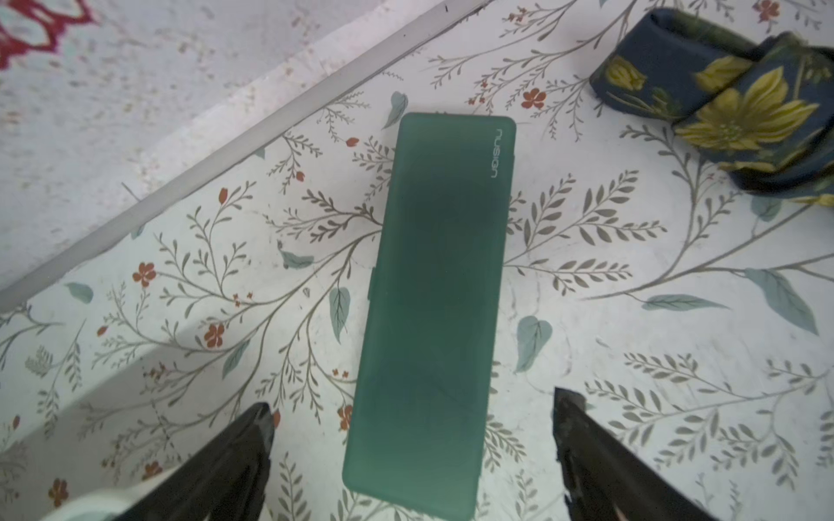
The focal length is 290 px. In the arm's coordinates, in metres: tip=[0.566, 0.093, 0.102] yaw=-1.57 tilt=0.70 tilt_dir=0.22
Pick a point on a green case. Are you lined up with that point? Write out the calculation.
Green case: pixel (418, 422)
Spot straight below the gripper: (436, 384)
Offset right in the image: about -0.009 m
Offset up in the image: about -0.018 m
Image right, in the arm's axes = (cos(yaw), sin(yaw)) = (cos(-1.57), sin(-1.57)) = (0.001, -1.000)
Image up, in the arm's axes = (-sin(yaw), cos(yaw)) = (1.000, 0.001)
Move = offset right * image right + offset up * image up = -0.009 * (0.001, -1.000) + (-0.018) * (1.000, 0.001) = (-0.018, 0.009) m
Goal = tip + move = (0.566, 0.093) + (-0.018, 0.009) = (0.548, 0.102) m
Distance to move = sqrt((-0.018)^2 + 0.009^2) = 0.02012 m
Lined up (within 0.02 m)? 0.02012 >= 0.02, so no
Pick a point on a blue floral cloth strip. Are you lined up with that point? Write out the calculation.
Blue floral cloth strip: pixel (742, 96)
Spot straight below the gripper: (436, 384)
Offset right in the image: about 0.142 m
Offset up in the image: about 0.122 m
Image right, in the arm's axes = (cos(yaw), sin(yaw)) = (cos(-1.57), sin(-1.57)) = (0.001, -1.000)
Image up, in the arm's axes = (-sin(yaw), cos(yaw)) = (1.000, 0.001)
Move = offset right * image right + offset up * image up = 0.142 * (0.001, -1.000) + 0.122 * (1.000, 0.001) = (0.122, -0.142) m
Goal = tip + move = (0.566, 0.093) + (0.122, -0.142) = (0.688, -0.049) m
Distance to move = sqrt(0.122^2 + (-0.142)^2) = 0.187 m
Lined up (within 0.02 m)? 0.187 >= 0.02, so no
